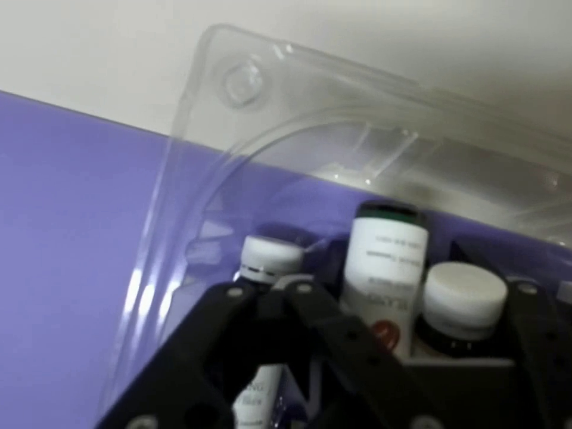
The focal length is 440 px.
How far does the white-capped bottle @ (x=464, y=295) lie from the point of view of this shot? Answer: Approximately 123 millimeters.
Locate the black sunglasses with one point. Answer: I can't see the black sunglasses here.
Point to a green-rimmed bottle, then give the depth in mm. Answer: (x=389, y=257), 147 millimeters
Estimate how far from the lens the point at (x=497, y=217) is. Answer: 172 millimeters or so.
I'd like the distance from the camera to the point at (x=308, y=228). Answer: The depth is 173 millimeters.
